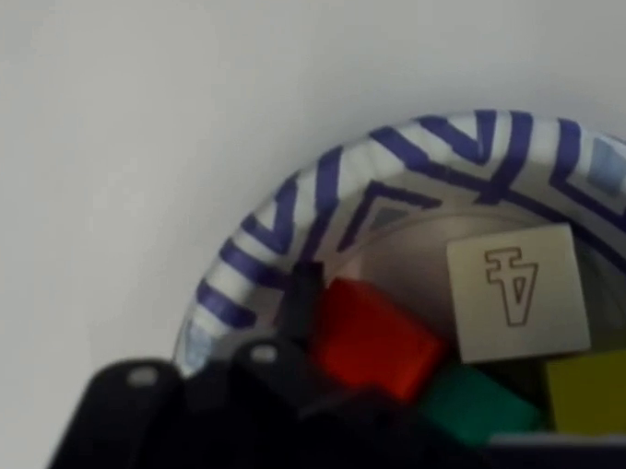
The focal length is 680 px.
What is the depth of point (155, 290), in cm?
20.4
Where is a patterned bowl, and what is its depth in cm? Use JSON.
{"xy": [486, 170], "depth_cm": 17.2}
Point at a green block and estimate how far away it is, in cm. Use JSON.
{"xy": [469, 405], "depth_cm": 17.7}
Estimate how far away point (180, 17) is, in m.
0.201
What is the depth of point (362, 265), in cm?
20.3
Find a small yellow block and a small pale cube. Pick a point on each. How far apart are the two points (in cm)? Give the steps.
Small yellow block: pixel (613, 387), depth: about 17.5 cm
Small pale cube: pixel (518, 304), depth: about 17.3 cm
Gap across the image: about 3.3 cm
Depth gap = 17.5 - 17.3 = 0.2 cm
Straight-line distance = sqrt(gap across the image^2 + depth gap^2) = sqrt(3.3^2 + 0.2^2) = 3.3 cm
